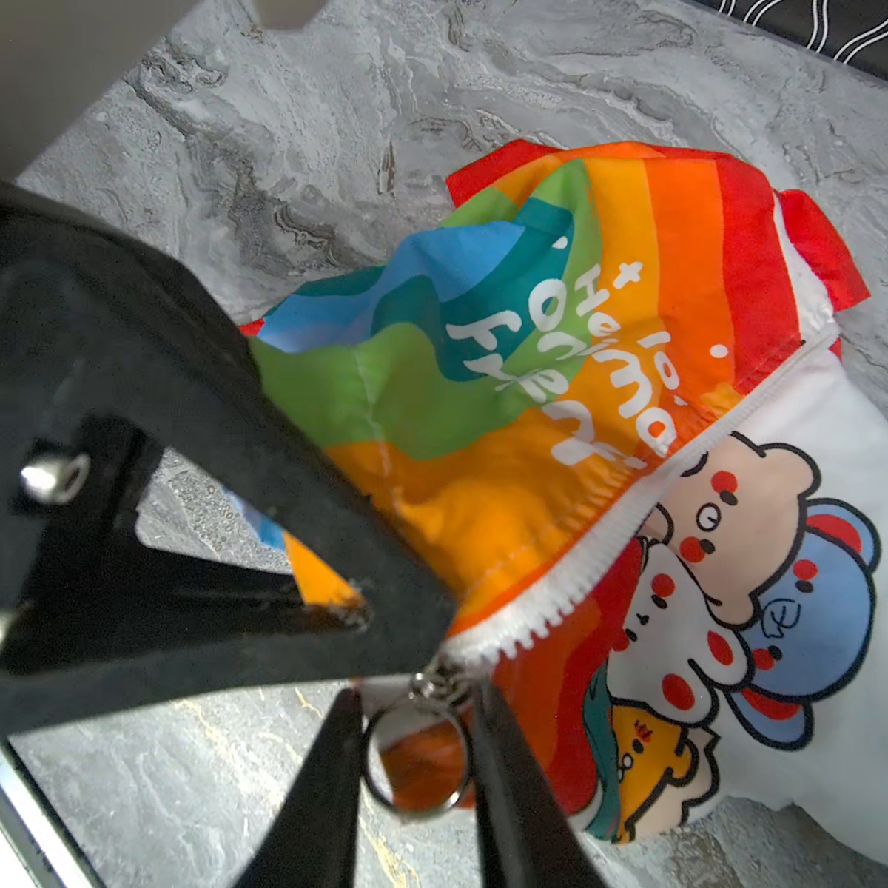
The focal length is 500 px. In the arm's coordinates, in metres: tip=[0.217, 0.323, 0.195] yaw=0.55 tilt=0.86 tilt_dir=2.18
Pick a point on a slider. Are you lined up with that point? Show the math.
Slider: at (437, 681)
Spot straight below the gripper: (412, 714)
Offset right in the picture ≈ 0.005 m
Offset up in the picture ≈ 0.005 m
Picture right, in the arm's axes = (cos(yaw), sin(yaw)) = (cos(0.55), sin(0.55)) = (0.853, 0.523)
Picture up, in the arm's axes = (-sin(yaw), cos(yaw)) = (-0.523, 0.853)
Move = offset right × picture right + offset up × picture up = 0.005 × (0.853, 0.523) + 0.005 × (-0.523, 0.853) = (0.002, 0.007) m
New position = tip + move = (0.217, 0.323) + (0.002, 0.007) = (0.219, 0.330) m
Length of the move = √(0.002² + 0.007²) = 0.007 m
Lined up (within 0.02 m)? 0.007 < 0.02, so yes
